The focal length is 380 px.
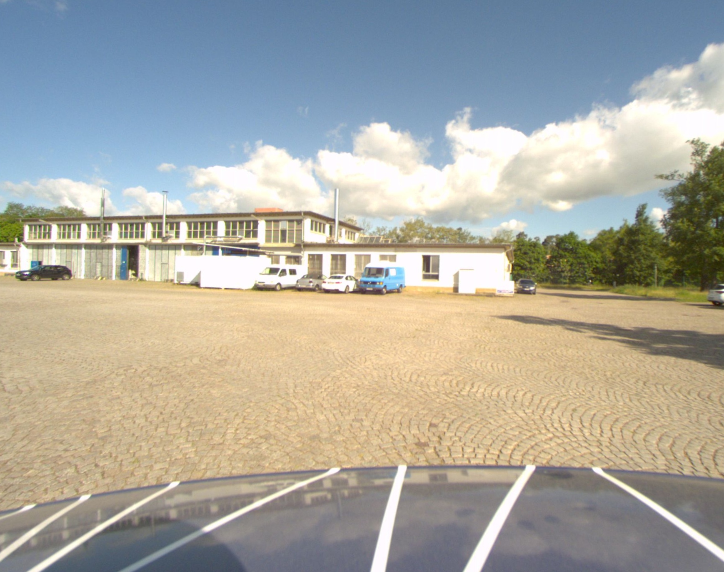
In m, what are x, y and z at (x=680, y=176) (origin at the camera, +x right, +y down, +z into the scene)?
(38.42, -13.09, 41.31)

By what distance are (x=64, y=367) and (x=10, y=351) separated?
2.31 metres

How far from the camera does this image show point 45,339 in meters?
9.50

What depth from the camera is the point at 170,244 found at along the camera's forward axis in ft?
145

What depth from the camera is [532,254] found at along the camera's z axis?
242ft

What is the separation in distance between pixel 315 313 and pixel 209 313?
12.2ft

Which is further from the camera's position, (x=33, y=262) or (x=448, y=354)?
(x=33, y=262)

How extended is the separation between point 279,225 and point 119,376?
33.9 meters

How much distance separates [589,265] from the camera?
68.6 m

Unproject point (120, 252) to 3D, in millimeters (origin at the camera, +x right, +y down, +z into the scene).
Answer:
(-27439, -3929, 47210)

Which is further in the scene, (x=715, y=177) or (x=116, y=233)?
(x=116, y=233)

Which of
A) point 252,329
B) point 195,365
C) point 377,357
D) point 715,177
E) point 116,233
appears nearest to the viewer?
point 195,365

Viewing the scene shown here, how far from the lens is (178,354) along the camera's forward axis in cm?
766

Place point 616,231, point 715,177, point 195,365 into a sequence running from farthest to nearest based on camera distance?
1. point 616,231
2. point 715,177
3. point 195,365

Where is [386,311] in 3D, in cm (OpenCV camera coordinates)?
(113, 108, 1613)

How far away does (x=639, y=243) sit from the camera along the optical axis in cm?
5342

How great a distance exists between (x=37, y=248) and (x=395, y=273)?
162ft

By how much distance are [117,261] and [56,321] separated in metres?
40.3

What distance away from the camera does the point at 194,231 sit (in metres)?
43.1

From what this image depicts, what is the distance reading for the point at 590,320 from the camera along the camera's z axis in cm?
1598

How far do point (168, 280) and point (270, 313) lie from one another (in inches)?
1246

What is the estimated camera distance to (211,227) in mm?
41919

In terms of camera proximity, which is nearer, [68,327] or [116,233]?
[68,327]
